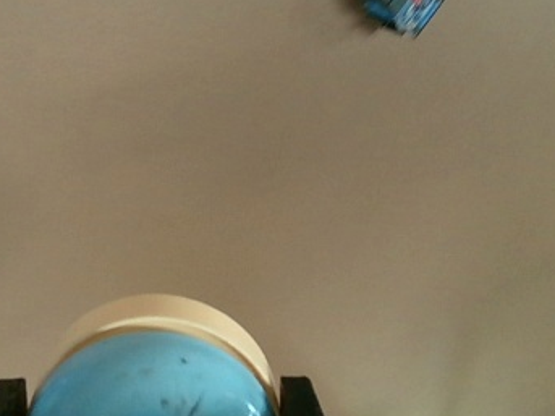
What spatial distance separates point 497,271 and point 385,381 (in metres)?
0.141

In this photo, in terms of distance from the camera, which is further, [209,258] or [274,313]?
[274,313]

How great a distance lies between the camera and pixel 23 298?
330 millimetres

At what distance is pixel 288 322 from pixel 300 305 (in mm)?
16

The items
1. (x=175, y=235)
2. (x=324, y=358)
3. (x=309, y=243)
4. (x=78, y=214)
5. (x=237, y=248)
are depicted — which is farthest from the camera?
(x=324, y=358)

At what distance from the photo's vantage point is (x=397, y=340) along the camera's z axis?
0.559 meters

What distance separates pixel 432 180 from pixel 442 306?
142mm

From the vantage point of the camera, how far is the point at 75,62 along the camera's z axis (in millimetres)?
288

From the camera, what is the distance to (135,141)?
1.070 feet

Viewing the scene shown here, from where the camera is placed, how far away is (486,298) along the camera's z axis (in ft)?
1.995

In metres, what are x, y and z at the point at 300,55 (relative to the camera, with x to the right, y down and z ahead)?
(0.012, -0.088, 0.364)

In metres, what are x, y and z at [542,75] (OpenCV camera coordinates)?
(0.200, -0.102, 0.500)

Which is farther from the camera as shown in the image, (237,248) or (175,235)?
(237,248)

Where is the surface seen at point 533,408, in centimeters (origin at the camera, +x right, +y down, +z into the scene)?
(29.4, 23.3, 78.7)

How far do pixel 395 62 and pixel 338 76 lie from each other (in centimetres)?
4.6

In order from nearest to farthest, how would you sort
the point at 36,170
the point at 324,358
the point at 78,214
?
1. the point at 36,170
2. the point at 78,214
3. the point at 324,358

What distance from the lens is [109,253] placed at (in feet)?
1.147

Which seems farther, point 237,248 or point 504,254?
point 504,254

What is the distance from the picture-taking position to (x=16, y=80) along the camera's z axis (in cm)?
27.5

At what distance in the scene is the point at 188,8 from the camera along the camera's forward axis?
309 mm

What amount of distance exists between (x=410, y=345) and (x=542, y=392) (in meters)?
0.295

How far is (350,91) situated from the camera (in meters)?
0.397

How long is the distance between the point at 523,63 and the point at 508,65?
0.053 feet
